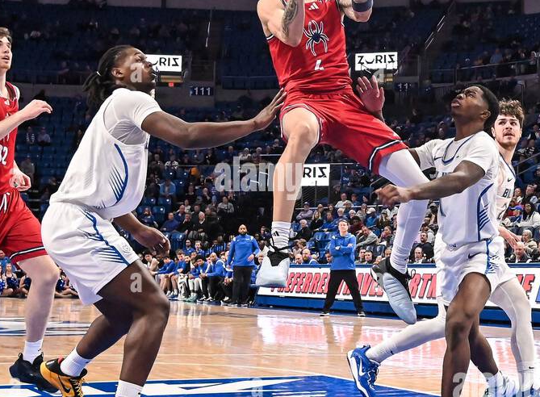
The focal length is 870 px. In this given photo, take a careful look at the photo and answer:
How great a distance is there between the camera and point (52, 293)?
5513 millimetres

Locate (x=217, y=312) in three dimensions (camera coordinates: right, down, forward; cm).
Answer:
(-103, 224, 1702)

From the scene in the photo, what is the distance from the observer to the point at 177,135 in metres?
3.86

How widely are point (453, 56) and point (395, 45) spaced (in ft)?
6.84

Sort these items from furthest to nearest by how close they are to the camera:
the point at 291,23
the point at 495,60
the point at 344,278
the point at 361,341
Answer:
the point at 495,60
the point at 344,278
the point at 361,341
the point at 291,23

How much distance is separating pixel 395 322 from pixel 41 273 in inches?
371

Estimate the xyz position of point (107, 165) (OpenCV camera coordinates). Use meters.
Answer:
(-0.80, -0.16, 4.29)

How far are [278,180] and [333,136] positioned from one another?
491 millimetres

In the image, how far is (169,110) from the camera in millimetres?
29197

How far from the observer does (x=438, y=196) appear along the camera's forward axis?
424cm

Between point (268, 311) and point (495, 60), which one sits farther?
point (495, 60)

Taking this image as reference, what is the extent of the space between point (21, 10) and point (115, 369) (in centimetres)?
2659

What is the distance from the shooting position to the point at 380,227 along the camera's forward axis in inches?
743

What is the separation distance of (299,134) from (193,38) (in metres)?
27.2

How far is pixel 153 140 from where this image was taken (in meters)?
32.2

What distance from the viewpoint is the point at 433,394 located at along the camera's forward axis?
6001 mm

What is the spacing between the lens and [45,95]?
2892 cm

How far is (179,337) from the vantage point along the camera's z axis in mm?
10656

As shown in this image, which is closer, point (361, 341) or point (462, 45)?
point (361, 341)

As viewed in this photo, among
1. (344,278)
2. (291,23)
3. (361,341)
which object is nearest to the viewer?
(291,23)

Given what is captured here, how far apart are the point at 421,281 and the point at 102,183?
11669 millimetres

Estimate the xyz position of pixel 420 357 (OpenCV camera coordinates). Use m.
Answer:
(1.50, 1.58, 8.65)

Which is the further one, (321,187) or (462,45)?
(462,45)
